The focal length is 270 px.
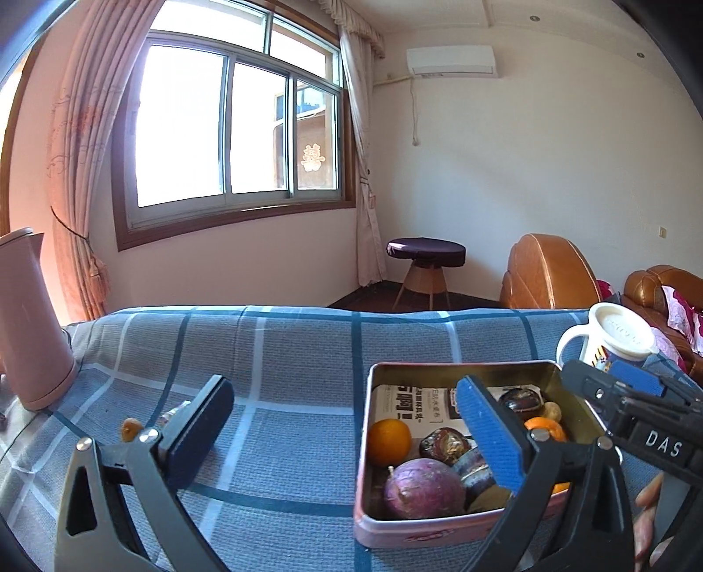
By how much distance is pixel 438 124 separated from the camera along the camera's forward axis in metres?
1.89

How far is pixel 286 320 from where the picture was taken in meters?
0.29

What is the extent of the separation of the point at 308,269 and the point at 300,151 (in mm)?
871

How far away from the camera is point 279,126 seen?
4.833 ft

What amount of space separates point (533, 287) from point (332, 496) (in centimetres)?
132.6

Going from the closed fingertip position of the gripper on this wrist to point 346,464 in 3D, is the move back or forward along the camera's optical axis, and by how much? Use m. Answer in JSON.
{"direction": "forward", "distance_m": 0.055}

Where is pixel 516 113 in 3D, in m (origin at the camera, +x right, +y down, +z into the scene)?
(1.458, -1.586, 1.497)

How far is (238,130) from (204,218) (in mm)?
602

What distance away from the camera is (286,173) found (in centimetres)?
162.3

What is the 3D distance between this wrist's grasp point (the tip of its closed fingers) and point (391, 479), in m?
0.08

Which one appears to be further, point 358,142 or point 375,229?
point 375,229

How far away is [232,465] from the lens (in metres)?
0.17

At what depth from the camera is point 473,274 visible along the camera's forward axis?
7.284ft

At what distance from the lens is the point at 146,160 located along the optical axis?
0.83m

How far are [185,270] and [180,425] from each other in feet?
4.03

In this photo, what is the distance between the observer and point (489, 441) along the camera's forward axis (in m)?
0.08

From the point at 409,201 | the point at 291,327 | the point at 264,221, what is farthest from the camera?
the point at 409,201

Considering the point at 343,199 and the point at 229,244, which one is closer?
the point at 229,244

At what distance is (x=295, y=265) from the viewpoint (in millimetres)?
1744

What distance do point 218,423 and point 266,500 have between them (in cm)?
11.1

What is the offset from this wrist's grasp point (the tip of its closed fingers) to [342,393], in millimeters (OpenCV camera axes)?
(-1, 57, 128)

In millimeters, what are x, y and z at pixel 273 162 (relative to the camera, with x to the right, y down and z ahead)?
(-450, -889, 1524)

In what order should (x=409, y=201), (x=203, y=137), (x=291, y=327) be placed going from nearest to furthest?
(x=291, y=327) → (x=203, y=137) → (x=409, y=201)

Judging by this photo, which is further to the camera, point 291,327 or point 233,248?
point 233,248

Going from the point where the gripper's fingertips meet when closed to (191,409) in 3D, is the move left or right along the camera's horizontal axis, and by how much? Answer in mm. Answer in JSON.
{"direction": "left", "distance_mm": 54}

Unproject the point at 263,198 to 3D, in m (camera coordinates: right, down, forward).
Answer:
(-0.480, -0.613, 1.478)

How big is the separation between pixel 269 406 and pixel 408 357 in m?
0.15
